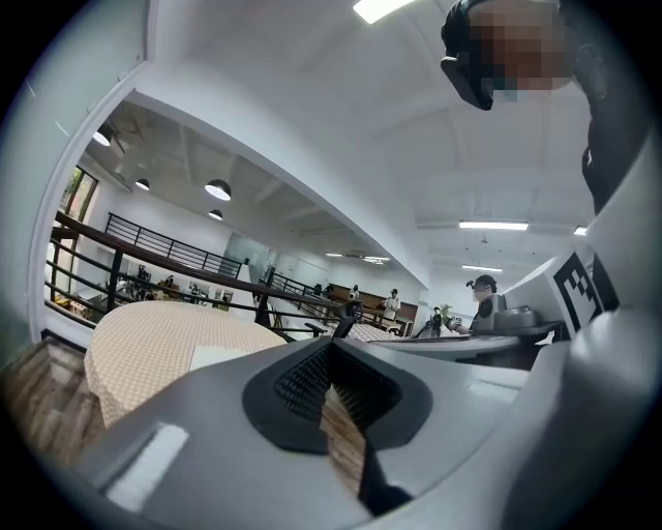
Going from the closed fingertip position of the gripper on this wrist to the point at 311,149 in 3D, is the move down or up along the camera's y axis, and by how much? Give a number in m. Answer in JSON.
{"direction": "up", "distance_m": 1.469}

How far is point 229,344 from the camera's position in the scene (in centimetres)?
67.0

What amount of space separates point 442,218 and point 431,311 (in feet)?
12.516

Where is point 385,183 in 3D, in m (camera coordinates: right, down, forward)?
(1.165, -1.612, 2.938)

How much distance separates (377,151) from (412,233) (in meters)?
2.425

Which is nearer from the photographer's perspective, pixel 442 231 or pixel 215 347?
pixel 215 347

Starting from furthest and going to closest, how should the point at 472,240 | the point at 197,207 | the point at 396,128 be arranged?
the point at 197,207, the point at 472,240, the point at 396,128

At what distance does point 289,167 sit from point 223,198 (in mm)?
1999

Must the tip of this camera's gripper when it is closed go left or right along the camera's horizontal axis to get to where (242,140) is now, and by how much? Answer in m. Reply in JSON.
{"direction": "left", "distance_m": 0.838}

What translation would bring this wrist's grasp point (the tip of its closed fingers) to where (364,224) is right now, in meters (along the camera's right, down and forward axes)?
(0.568, -0.658, 2.356)

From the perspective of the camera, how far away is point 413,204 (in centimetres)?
361.5

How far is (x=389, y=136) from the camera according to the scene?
2175 mm

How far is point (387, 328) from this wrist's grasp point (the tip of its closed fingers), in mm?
3773

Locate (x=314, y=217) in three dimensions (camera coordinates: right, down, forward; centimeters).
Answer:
(-60.7, -181.7, 637.6)

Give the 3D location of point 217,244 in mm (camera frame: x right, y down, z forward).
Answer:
(-5162, -748, 6263)

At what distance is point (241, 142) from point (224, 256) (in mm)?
6936

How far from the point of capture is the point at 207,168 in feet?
13.350

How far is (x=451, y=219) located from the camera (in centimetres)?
350.6

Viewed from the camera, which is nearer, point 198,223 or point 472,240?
point 472,240

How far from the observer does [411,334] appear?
5.689 metres

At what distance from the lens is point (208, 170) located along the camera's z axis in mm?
4169

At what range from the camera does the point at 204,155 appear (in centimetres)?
344.1

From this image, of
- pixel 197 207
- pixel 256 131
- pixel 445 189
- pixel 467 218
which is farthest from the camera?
pixel 197 207

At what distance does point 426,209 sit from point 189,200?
334.44 inches

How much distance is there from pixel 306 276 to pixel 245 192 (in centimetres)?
508.1

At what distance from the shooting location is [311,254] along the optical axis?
875.0 centimetres

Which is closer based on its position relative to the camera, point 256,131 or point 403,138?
point 256,131
